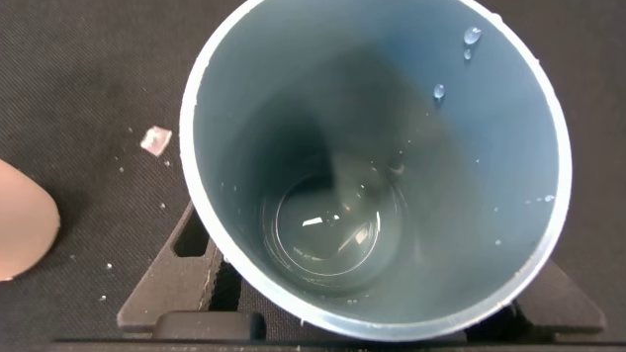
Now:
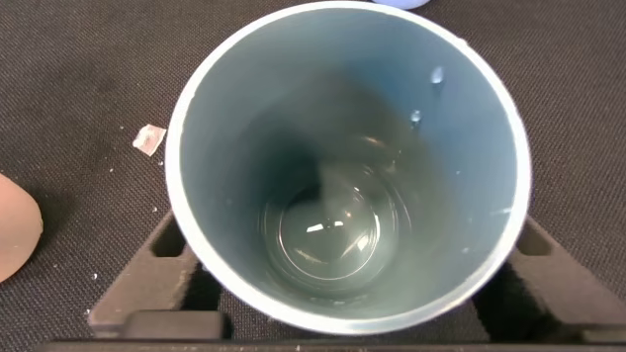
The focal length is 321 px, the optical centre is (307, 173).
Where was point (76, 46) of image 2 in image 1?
[85, 52]
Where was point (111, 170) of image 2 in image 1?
[120, 169]
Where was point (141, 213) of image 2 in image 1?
[150, 208]
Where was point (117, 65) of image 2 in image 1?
[124, 71]
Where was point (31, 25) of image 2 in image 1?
[41, 31]
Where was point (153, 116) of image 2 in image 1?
[159, 119]
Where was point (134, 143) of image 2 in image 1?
[142, 144]
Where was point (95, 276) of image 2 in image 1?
[109, 266]
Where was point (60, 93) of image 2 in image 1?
[71, 97]
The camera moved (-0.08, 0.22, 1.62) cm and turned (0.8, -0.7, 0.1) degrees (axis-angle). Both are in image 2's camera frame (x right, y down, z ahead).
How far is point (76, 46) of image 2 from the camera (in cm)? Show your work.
Same point in image 1: (85, 52)
Lens distortion: small
Corrected for the turn = (85, 52) rotated by (-0.8, 0.7, -0.1) degrees = (92, 58)
Parallax in x = 92 − 76 = 16 px
Pixels from centre = 92 − 307 = -215 px
Depth = (focal length × move right − pixels from centre × move ahead) / parallax = (321 × (-0.08) − (-215) × 1.62) / 16 = (-25.68 − (-348.3)) / 16 = 322.62 / 16 = 20.2 cm
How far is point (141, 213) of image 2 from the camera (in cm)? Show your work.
Same point in image 1: (150, 208)
Lens distortion: small
Corrected for the turn = (150, 208) rotated by (-0.8, 0.7, -0.1) degrees = (155, 213)
Parallax in x = 155 − 141 = 14 px
Pixels from centre = 155 − 307 = -152 px
Depth = (focal length × move right − pixels from centre × move ahead) / parallax = (321 × (-0.08) − (-152) × 1.62) / 14 = (-25.68 − (-246.24)) / 14 = 220.56 / 14 = 15.8 cm
